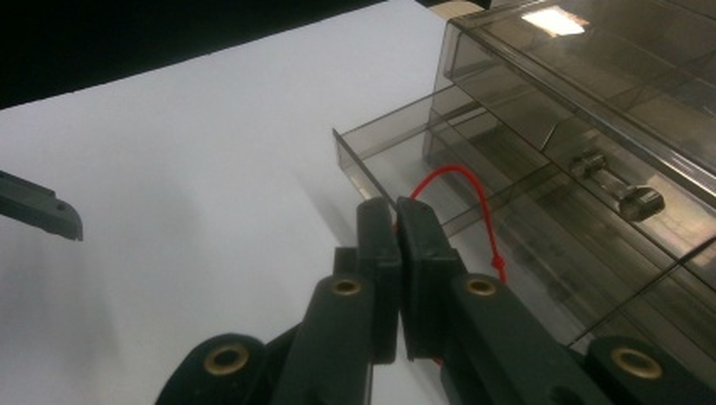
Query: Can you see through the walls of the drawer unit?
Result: Yes, its walls are transparent.
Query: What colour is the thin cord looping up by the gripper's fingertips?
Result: Red
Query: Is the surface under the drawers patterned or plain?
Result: Plain, with no pattern
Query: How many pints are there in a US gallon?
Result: Eight pints
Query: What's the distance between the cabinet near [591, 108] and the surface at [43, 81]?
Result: That's roughly 46 cm.
